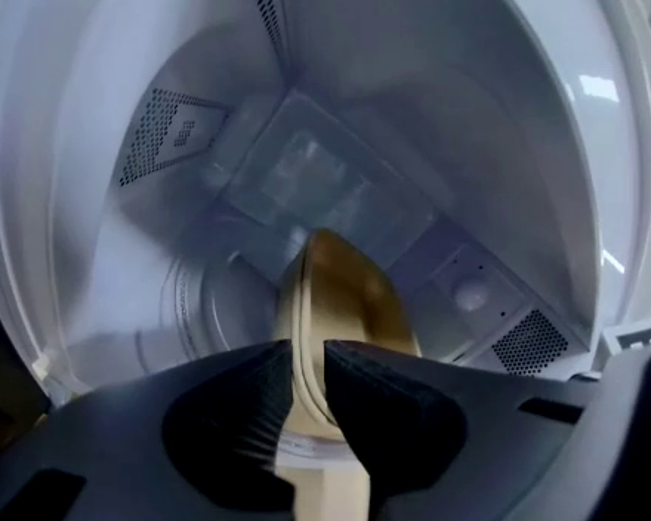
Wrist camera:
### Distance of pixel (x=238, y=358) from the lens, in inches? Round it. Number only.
3

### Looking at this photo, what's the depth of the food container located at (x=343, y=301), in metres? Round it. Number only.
0.20

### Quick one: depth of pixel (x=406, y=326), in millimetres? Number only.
182

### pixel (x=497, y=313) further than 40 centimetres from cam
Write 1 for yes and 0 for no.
0

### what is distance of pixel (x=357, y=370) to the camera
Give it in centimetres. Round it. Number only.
8

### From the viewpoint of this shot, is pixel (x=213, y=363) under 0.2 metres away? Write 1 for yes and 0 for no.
1

